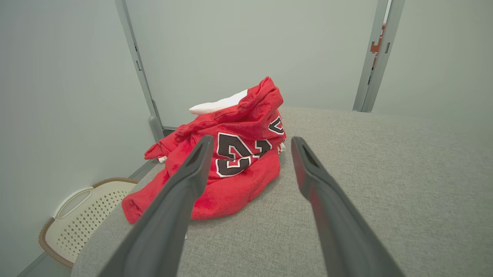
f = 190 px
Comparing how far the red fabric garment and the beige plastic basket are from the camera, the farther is the beige plastic basket.
